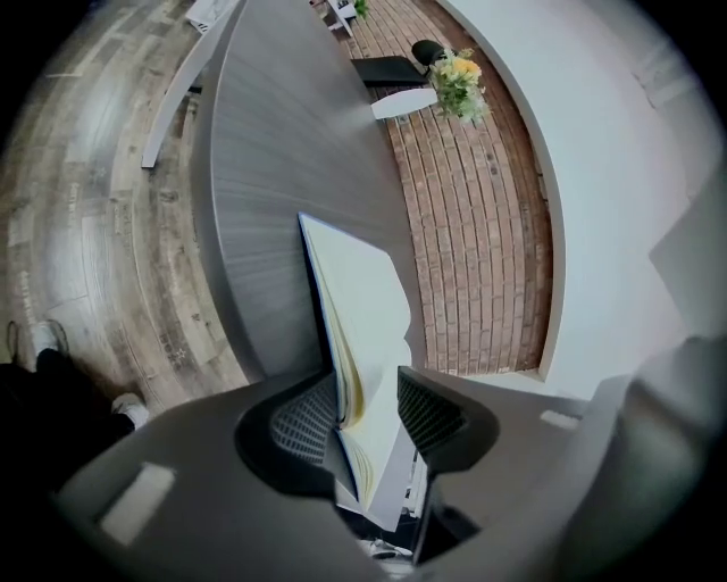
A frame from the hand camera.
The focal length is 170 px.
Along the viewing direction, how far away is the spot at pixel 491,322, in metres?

About 0.715 metres

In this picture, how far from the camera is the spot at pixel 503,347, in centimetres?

About 71.5 centimetres

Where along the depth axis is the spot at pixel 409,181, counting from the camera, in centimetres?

About 68.6 centimetres

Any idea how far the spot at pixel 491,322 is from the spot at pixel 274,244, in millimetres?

About 935 millimetres

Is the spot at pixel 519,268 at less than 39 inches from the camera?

Yes

